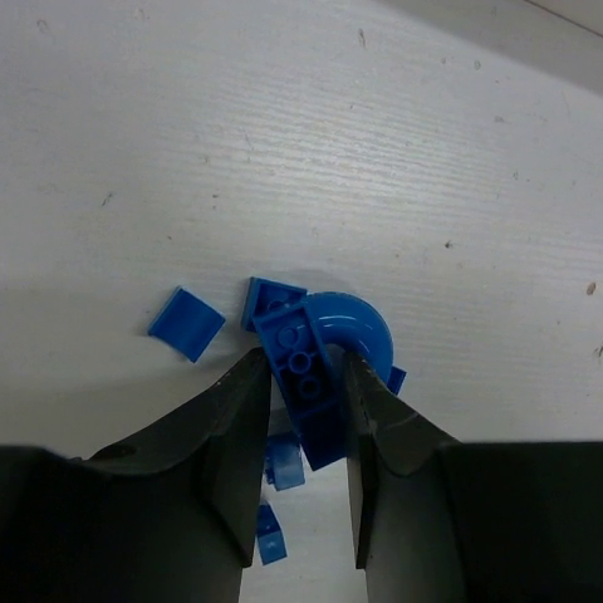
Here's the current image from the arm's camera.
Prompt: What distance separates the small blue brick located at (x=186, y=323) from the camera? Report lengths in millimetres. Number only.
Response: 140

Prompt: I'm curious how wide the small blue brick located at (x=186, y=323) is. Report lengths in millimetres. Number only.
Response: 16

